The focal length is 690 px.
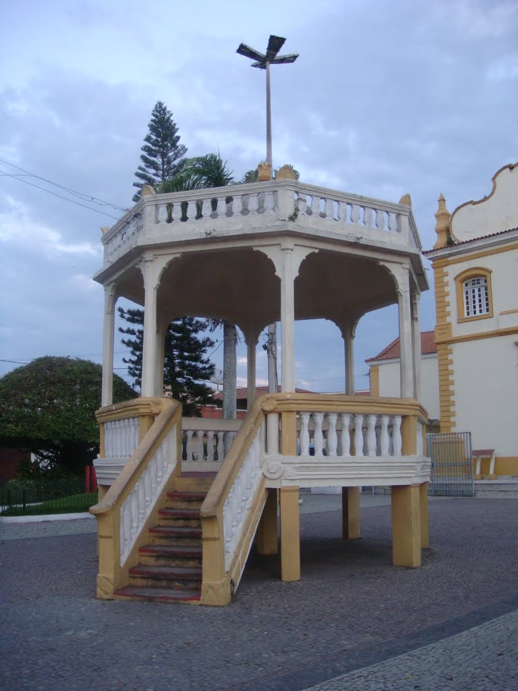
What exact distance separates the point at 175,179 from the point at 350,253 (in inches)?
430

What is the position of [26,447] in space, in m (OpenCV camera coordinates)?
(-8.57, 3.77, 25.59)

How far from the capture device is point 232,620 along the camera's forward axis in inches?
242

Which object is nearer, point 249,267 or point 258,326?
point 249,267

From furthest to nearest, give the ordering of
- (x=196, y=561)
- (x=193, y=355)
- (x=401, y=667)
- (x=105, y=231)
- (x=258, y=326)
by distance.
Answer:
(x=193, y=355), (x=258, y=326), (x=105, y=231), (x=196, y=561), (x=401, y=667)

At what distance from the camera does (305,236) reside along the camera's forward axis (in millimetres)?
8508

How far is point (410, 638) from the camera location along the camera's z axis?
5527 millimetres

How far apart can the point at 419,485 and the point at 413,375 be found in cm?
172

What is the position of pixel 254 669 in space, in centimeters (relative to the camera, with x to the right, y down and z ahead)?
(-3, 225, 483)

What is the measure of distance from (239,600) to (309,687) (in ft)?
8.64

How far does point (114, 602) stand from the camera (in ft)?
22.4

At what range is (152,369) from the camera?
29.0ft

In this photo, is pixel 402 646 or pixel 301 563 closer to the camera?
pixel 402 646

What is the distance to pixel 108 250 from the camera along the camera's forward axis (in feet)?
34.4

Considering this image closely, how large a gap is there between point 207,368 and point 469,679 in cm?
2188

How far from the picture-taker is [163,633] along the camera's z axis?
5.66 metres

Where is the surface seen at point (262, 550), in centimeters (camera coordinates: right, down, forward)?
(6, 320, 1085)

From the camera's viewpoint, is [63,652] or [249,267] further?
[249,267]

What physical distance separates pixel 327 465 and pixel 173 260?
10.6 feet

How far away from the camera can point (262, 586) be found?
776cm

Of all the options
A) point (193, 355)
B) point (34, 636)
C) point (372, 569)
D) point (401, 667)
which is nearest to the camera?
point (401, 667)

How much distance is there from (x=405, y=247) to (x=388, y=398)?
2.02 metres

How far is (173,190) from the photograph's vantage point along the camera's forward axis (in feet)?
61.8
